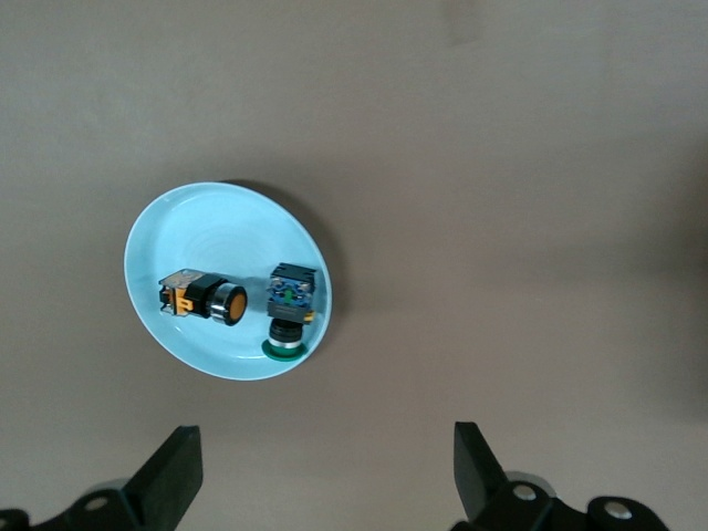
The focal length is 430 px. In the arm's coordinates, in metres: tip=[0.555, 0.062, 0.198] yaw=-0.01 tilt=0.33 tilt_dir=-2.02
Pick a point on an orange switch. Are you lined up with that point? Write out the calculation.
Orange switch: pixel (200, 298)
Where the gripper would land: (380, 250)
Error right in the image ≈ -0.143 m
Error up in the image ≈ -0.029 m
Image right, in the arm's axes = (cos(yaw), sin(yaw)) = (cos(-0.01), sin(-0.01)) = (1.000, -0.010)
Image up, in the arm's axes = (-sin(yaw), cos(yaw)) = (0.010, 1.000)
Move = error right × image right + error up × image up = -0.143 × (1.000, -0.010) + (-0.029) × (0.010, 1.000) = (-0.143, -0.028) m
Target = tip + move = (0.555, 0.062) + (-0.143, -0.028) = (0.412, 0.034) m
Distance to move = √((-0.143)² + (-0.028)²) = 0.146 m
Lined up (within 0.02 m)? 0.146 ≥ 0.02, so no
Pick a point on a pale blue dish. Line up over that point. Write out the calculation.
Pale blue dish: pixel (177, 238)
Where the gripper would land: (380, 250)
Error right in the image ≈ -0.179 m
Error up in the image ≈ 0.007 m
Image right, in the arm's axes = (cos(yaw), sin(yaw)) = (cos(-0.01), sin(-0.01)) = (1.000, -0.010)
Image up, in the arm's axes = (-sin(yaw), cos(yaw)) = (0.010, 1.000)
Move = error right × image right + error up × image up = -0.179 × (1.000, -0.010) + 0.007 × (0.010, 1.000) = (-0.179, 0.009) m
Target = tip + move = (0.555, 0.062) + (-0.179, 0.009) = (0.376, 0.071) m
Distance to move = √((-0.179)² + 0.009²) = 0.179 m
Lined up already (within 0.02 m)? 0.179 ≥ 0.02, so no
